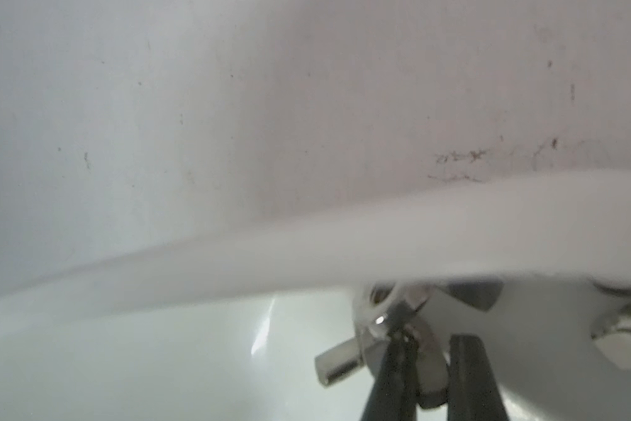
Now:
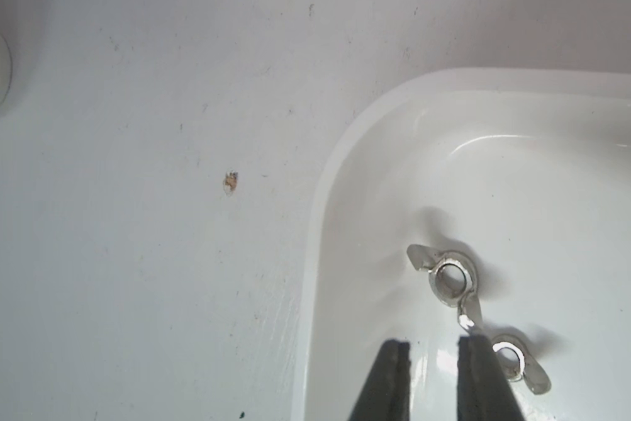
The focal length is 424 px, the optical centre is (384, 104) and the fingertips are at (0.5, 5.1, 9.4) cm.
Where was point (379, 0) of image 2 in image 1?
[142, 121]
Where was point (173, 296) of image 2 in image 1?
out of view
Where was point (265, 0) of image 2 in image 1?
[45, 165]
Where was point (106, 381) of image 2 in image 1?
out of view
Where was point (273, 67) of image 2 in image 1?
[75, 245]
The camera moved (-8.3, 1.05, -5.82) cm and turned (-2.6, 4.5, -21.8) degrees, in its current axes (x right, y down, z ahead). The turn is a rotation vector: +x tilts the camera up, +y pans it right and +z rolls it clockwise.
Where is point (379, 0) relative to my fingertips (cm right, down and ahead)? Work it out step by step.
Match in image 1: (142, 121)
Lens distortion: small
With the camera's turn undone = (142, 121) rotated by (2.6, -4.5, 21.8) degrees = (111, 0)
Parallax in x = 111 - 379 = -268 px
Pixels from centre = 111 - 384 = -273 px
Depth = (focal length * move right - pixels from centre * move ahead) / parallax = (424 * (-8.3) - (-273) * (-5.82)) / (-268) = (-3519.2 - 1588.86) / (-268) = -5108.06 / (-268) = 19.1 cm
Right of the camera: about -0.2 cm
Down from the camera: about -4.3 cm
Offset = (right, down, depth) - fingertips = (-0.2, -4.3, 19.1) - (0.5, 5.1, 9.4) = (-0.7, -9.4, 9.7) cm
If I closed now, would that point be between the fingertips? no
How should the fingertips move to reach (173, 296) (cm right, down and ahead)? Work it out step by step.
Match in image 1: out of view, so can't triangulate
Depth: about 23.1 cm
Right of the camera: about -11.6 cm
Down from the camera: about 9.8 cm
Offset = (right, down, depth) - fingertips = (-11.6, 9.8, 23.1) - (0.5, 5.1, 9.4) = (-12.1, 4.7, 13.7) cm
If I closed now, would that point be between the fingertips? no
